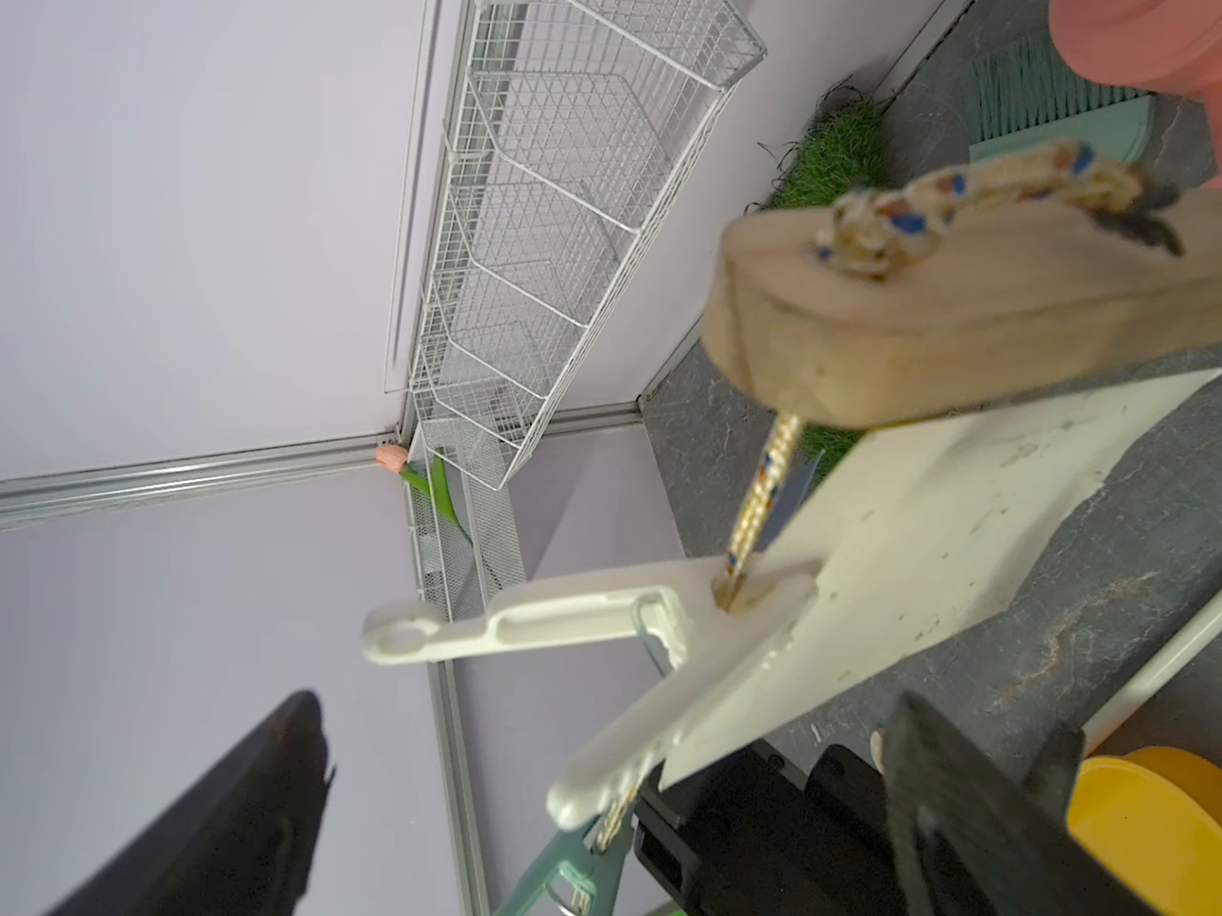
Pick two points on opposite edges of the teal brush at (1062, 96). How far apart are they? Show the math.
True size ≈ 12.6 cm
Edges: (965, 96), (1151, 97)
Apparent size = sqrt((1151 - 965)^2 + (97 - 96)^2) = 186 px
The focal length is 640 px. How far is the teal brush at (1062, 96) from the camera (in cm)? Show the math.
Distance from the camera = focal length * true size / apparent size = 640 * 12.6 / 186 = 43.4 cm
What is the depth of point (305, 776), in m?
0.09
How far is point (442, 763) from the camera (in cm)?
79.7
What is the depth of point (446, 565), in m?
0.88
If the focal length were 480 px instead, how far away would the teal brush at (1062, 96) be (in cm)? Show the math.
Distance from the camera = focal length * true size / apparent size = 480 * 12.6 / 186 = 32.5 cm
